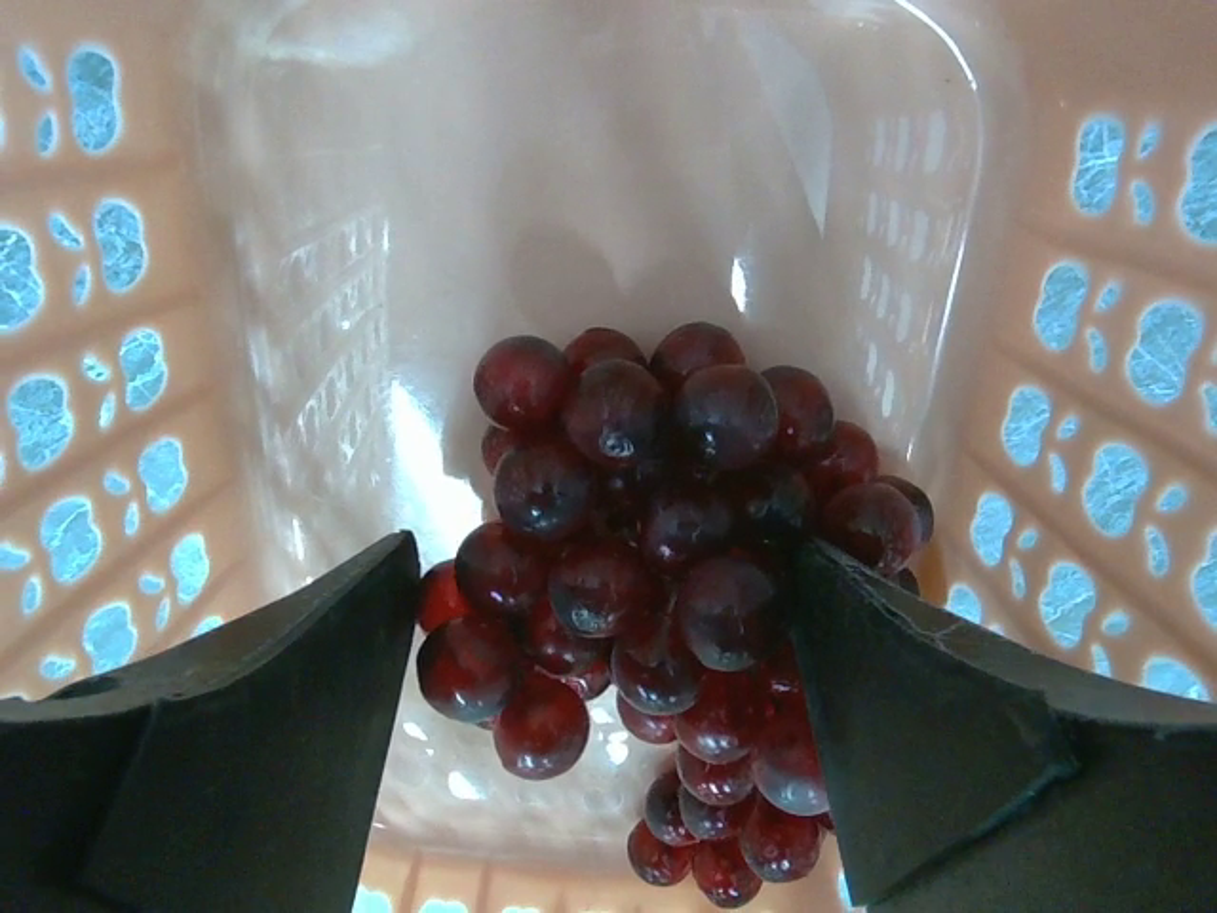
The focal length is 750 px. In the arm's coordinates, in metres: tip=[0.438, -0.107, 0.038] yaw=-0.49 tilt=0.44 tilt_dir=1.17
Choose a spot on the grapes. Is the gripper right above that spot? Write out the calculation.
Grapes: at (656, 552)
Going straight down, the gripper lands at: (599, 542)
Error right in the picture ≈ 0.011 m
Error up in the picture ≈ 0.011 m
Picture right, in the arm's axes = (cos(yaw), sin(yaw)) = (cos(-0.49), sin(-0.49)) = (0.882, -0.471)
Picture up, in the arm's axes = (-sin(yaw), cos(yaw)) = (0.471, 0.882)
Move = error right × picture right + error up × picture up = 0.011 × (0.882, -0.471) + 0.011 × (0.471, 0.882) = (0.015, 0.005) m
Goal = tip + move = (0.438, -0.107) + (0.015, 0.005) = (0.453, -0.102) m
Length of the move = √(0.015² + 0.005²) = 0.016 m
Lined up (within 0.02 m)? 0.016 < 0.02, so yes
